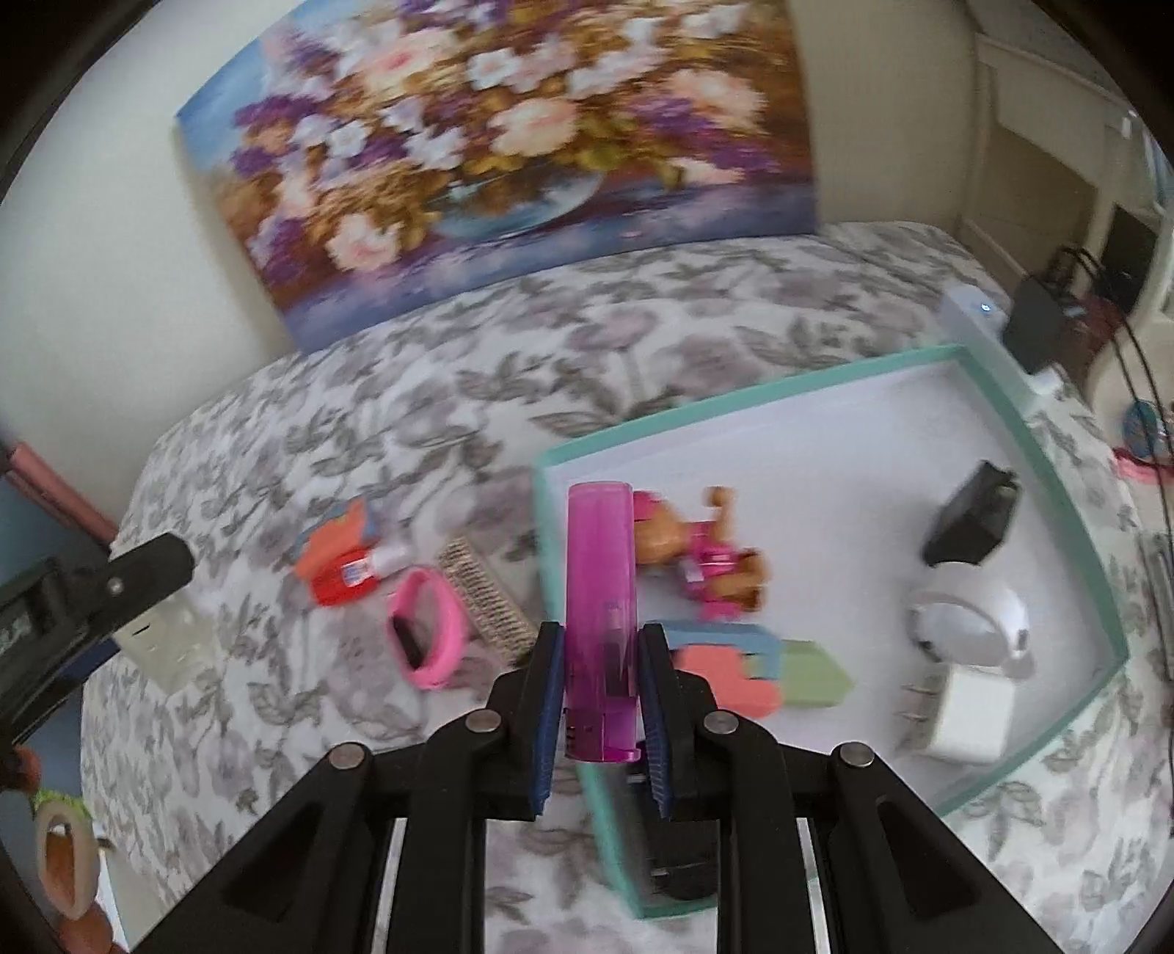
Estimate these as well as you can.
In distance from the camera, the translucent magenta tube at pixel x=601, y=548 compared with the orange-red toy at pixel x=727, y=577 is closer.
If the orange-red toy at pixel x=727, y=577 were picked up and set down at the flower painting at pixel x=393, y=157, it would have traveled across the image to the left.
Vertical direction of the flower painting at pixel x=393, y=157 from the orange-red toy at pixel x=727, y=577 in the frame: up
the on-screen vertical direction for getting the pink wristband at pixel x=430, y=674 to the flower painting at pixel x=393, y=157 is up
Left/right direction to push the orange-red toy at pixel x=727, y=577 to the pink wristband at pixel x=430, y=674: left.
